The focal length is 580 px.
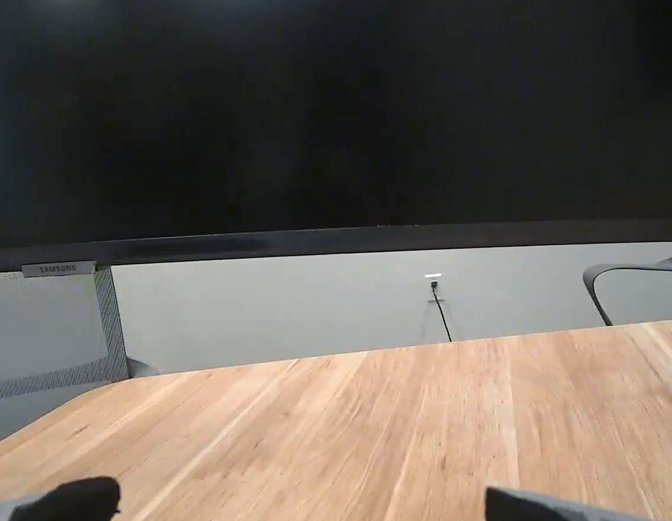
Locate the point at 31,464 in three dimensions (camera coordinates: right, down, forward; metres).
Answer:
(-0.325, 0.213, 0.561)

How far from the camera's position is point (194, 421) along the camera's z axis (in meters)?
0.626

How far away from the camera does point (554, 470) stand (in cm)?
41.5

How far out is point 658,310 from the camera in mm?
2039

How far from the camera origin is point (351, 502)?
16.12 inches

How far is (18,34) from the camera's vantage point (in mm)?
295

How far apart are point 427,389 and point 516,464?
7.66 inches

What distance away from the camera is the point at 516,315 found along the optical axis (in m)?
2.435

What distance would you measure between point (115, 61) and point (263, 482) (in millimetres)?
336

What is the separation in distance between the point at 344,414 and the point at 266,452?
102mm

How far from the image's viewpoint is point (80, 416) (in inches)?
27.26

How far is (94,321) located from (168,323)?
1544 millimetres

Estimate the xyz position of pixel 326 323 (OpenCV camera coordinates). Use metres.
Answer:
(-0.038, 0.272, 2.604)

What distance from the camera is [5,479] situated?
1.737 feet

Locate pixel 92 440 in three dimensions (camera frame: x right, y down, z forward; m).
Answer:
(-0.275, 0.198, 0.611)

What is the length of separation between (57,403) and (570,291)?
1.983 metres

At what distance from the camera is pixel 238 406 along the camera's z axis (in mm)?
653

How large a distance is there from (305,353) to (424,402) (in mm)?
2076
